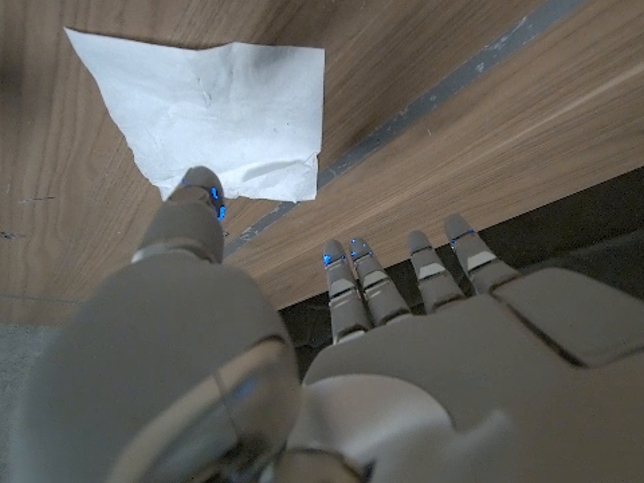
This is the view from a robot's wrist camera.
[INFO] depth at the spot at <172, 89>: 21.9cm.
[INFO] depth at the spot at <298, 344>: 73.5cm.
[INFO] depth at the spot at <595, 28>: 18.2cm.
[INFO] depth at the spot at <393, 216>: 38.9cm.
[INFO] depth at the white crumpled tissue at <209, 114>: 23.6cm.
